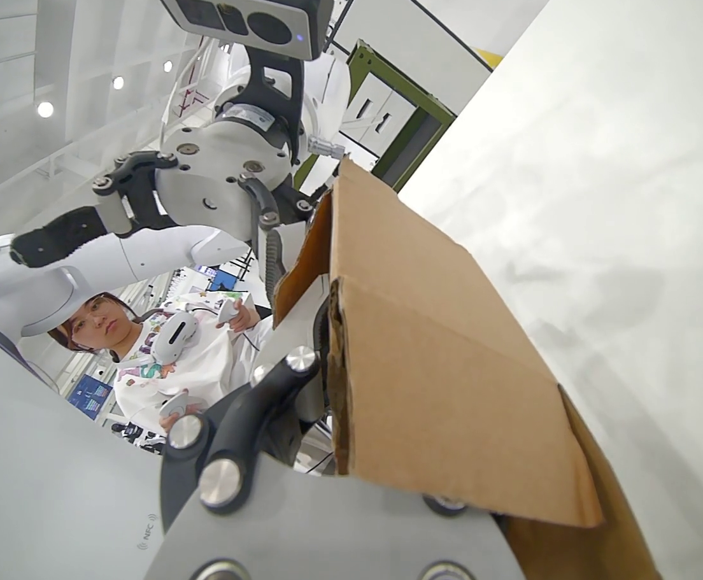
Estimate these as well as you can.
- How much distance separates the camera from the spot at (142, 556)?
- I'd estimate 35.0 cm.
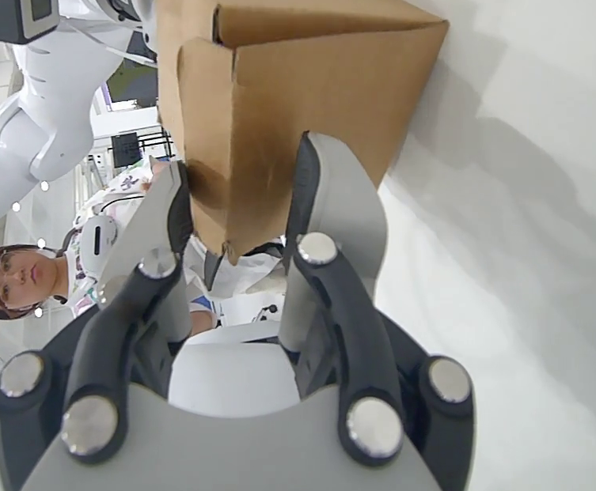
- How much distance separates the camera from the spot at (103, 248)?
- I'd estimate 87.8 cm.
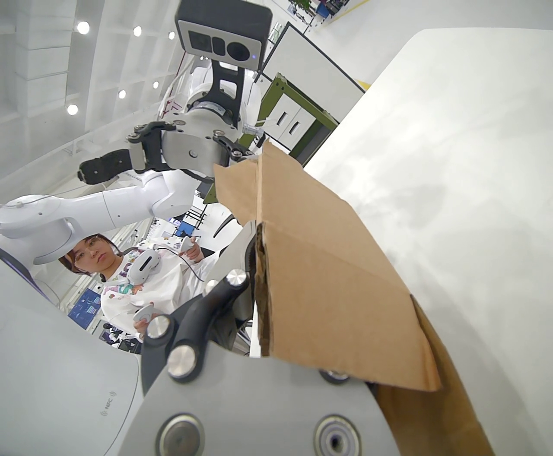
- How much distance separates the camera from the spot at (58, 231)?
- I'd estimate 40.0 cm.
